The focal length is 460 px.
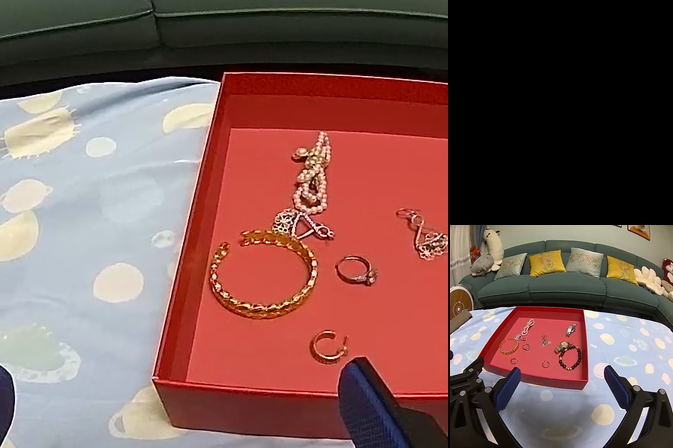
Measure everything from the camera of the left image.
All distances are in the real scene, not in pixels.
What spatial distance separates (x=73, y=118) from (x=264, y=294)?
244mm

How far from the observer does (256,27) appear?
0.847 m

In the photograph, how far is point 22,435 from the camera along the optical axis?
19.4cm

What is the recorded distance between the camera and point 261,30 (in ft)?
2.790

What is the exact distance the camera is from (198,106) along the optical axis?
39.5 cm

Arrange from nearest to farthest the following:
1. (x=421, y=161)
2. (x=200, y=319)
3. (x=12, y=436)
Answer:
(x=12, y=436) < (x=200, y=319) < (x=421, y=161)

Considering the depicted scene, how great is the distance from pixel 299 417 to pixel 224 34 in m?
0.829

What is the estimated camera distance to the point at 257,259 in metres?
0.265

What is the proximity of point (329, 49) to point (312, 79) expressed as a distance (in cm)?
62.1

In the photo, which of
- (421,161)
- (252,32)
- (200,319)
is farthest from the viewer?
(252,32)

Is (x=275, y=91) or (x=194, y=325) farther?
(x=275, y=91)

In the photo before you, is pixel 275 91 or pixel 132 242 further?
pixel 275 91

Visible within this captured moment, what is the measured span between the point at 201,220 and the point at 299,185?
91 mm

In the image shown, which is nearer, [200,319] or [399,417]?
[399,417]

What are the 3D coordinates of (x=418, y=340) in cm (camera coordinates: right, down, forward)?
(10.1, 5.8, 22.0)

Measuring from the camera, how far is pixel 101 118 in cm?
39.3

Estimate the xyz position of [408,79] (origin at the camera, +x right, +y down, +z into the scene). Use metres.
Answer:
(0.139, -0.107, 0.318)

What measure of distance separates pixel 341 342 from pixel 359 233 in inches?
3.06

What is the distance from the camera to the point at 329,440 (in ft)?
0.618

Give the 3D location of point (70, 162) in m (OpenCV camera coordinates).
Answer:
(-0.119, -0.049, 0.350)

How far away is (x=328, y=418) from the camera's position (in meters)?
0.172

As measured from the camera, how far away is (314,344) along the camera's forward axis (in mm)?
221

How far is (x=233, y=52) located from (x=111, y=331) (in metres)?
0.793
